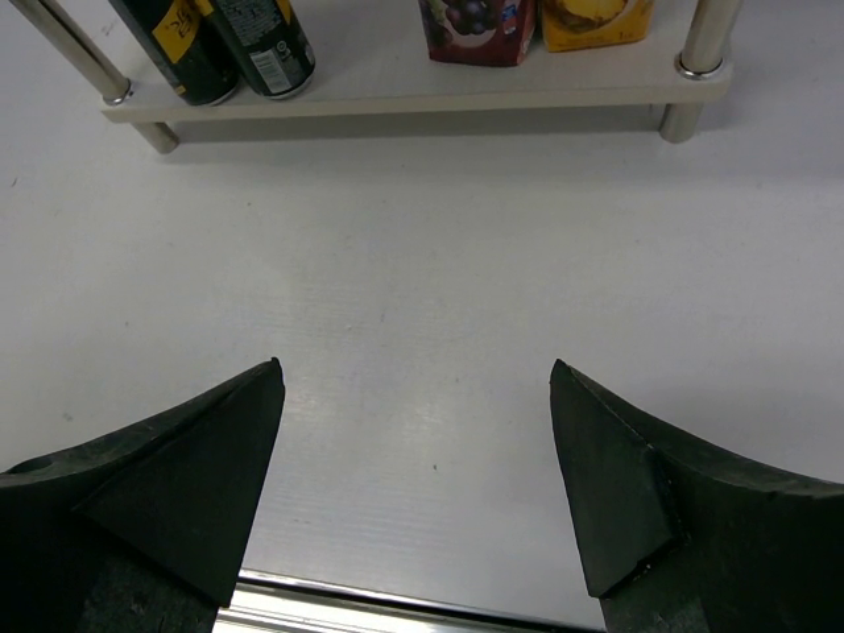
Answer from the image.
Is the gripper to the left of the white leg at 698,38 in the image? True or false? true
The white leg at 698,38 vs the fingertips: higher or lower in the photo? In the photo, the white leg at 698,38 appears higher than the fingertips.
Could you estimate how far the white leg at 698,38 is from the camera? Estimated at 0.318 m.
